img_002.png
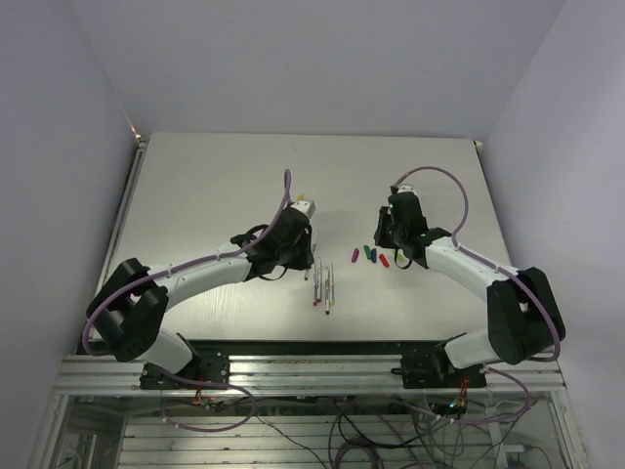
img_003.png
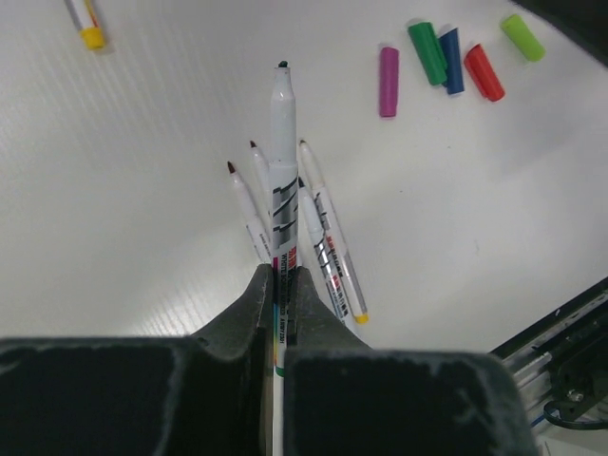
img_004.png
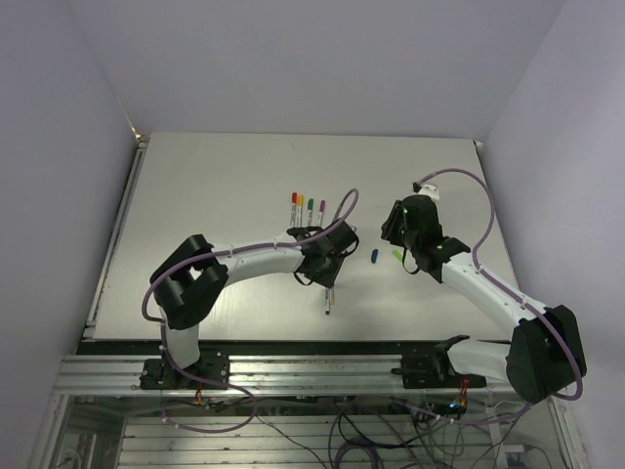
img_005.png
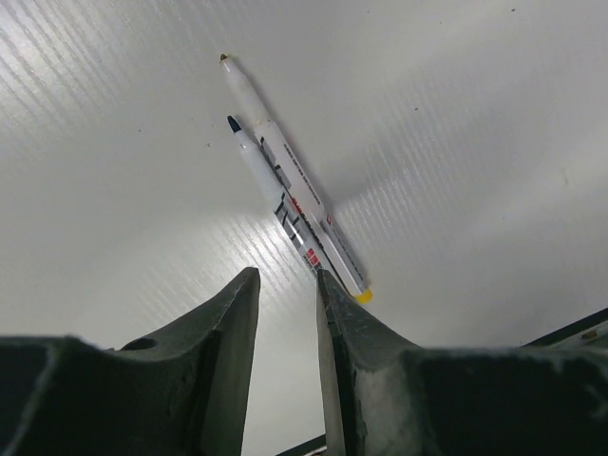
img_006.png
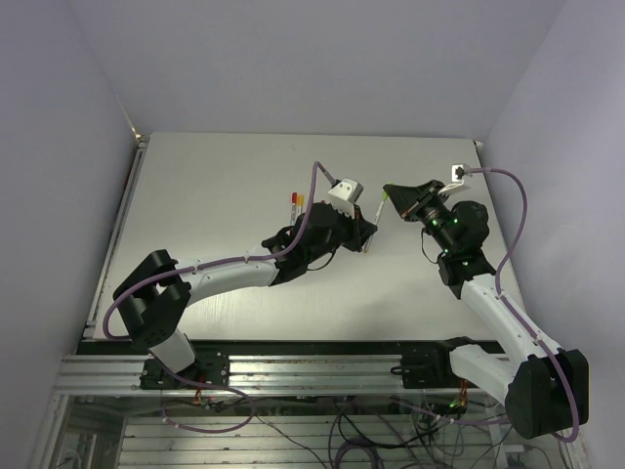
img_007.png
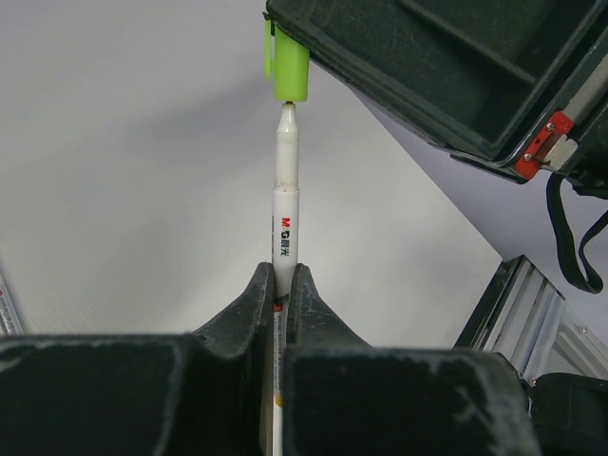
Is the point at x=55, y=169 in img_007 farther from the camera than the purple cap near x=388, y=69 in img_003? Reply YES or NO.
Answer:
YES
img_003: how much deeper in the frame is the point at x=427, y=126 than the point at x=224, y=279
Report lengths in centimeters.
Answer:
3.5
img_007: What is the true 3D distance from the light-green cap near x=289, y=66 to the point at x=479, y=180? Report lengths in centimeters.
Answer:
52.9
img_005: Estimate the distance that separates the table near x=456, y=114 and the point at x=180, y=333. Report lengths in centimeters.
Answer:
14.2
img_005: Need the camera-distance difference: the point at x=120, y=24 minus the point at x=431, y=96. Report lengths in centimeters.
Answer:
-2.1
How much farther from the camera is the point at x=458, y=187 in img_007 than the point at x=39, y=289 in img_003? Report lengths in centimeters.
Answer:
40.2
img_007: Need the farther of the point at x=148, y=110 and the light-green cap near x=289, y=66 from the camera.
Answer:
point at x=148, y=110
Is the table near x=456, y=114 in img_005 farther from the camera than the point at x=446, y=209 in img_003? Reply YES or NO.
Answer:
NO
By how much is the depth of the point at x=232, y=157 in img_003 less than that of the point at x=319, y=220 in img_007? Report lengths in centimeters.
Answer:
22.1
